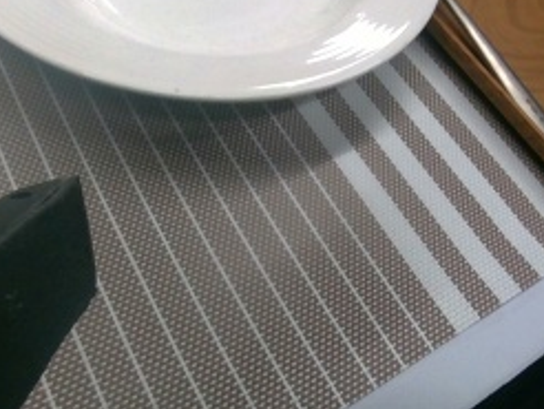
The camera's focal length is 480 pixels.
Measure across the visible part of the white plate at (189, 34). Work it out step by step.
Actual size ≈ 14.7 cm
Opposite edges: (1, 35), (416, 35)
Size in the image = 416 - 1 = 415 px
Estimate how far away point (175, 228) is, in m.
0.171
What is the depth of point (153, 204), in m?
0.174
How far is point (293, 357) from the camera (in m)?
0.158
